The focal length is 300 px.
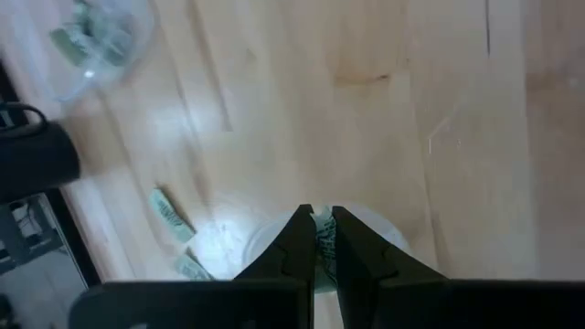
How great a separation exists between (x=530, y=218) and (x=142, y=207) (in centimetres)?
36.2

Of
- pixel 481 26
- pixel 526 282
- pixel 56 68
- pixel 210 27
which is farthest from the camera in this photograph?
pixel 56 68

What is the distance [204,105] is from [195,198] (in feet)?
0.317

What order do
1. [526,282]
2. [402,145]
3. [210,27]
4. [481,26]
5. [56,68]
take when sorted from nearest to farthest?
[526,282]
[481,26]
[402,145]
[210,27]
[56,68]

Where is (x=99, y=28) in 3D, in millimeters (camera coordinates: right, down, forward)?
(-187, -133, 280)

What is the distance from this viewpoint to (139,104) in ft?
0.955

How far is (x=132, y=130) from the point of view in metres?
0.310

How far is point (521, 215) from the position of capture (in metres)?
0.157

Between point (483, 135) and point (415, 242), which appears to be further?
point (415, 242)

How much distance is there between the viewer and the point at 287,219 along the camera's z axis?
0.242 metres

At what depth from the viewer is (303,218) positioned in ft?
0.302

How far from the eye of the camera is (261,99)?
21.7 cm

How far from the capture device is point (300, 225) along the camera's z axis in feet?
0.284

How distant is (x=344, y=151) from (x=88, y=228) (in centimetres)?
44.6

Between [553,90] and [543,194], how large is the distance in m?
0.052

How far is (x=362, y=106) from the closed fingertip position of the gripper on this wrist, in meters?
0.097

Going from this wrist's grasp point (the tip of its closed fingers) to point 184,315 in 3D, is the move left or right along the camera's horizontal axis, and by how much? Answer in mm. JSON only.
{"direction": "left", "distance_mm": 24}

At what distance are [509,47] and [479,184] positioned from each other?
7.0 centimetres

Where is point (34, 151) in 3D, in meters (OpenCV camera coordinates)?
(-0.312, -0.019, 0.350)

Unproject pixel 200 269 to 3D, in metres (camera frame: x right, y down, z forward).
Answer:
(-0.104, 0.112, 0.323)

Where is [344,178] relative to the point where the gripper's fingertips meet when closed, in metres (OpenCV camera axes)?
(0.024, -0.011, 0.094)

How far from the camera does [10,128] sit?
1.150ft

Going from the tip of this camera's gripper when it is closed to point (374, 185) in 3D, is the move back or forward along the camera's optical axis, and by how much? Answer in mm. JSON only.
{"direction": "forward", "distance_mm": 84}

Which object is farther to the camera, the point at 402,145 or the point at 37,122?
the point at 37,122

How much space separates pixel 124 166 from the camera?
340 mm

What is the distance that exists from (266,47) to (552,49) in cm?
15.5

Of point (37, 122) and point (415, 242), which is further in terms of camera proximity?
point (37, 122)
